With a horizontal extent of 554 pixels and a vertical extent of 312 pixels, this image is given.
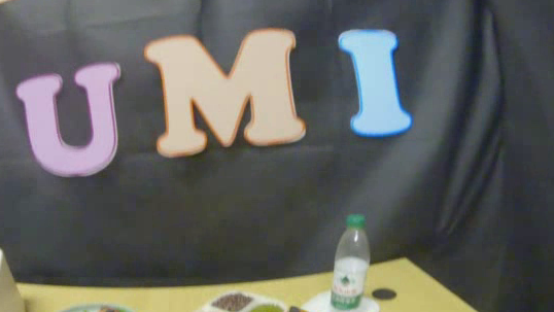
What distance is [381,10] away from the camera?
78.2 cm

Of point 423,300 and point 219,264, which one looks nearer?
point 423,300

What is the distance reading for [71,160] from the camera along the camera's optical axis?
27.51 inches

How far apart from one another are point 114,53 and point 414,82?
0.740 metres

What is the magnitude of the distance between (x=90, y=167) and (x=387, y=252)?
30.89 inches

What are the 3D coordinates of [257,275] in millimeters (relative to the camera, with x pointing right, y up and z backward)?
(-39, -344, -803)

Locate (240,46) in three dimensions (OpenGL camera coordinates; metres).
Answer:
(-0.074, 0.290, -0.742)

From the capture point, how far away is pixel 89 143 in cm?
70.5

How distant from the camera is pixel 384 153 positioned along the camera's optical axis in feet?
2.662

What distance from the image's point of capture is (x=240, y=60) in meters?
0.740

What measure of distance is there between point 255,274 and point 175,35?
69.5cm

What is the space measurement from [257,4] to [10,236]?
957 mm

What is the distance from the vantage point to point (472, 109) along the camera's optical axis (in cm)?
82.9

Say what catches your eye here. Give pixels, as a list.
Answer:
- water bottle [350, 266]

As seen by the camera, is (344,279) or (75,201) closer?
(344,279)

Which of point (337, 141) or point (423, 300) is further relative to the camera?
point (337, 141)

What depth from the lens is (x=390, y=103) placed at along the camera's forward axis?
0.800 m

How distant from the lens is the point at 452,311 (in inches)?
20.40
